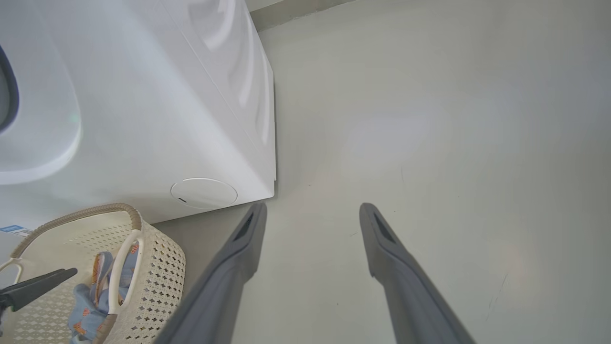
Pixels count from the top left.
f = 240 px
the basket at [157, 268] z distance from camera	14.0 inches
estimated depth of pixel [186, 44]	9.9 inches
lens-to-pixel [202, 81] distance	10.7 inches
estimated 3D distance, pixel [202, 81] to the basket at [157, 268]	11.2 inches
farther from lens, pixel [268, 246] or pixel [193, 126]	pixel [268, 246]
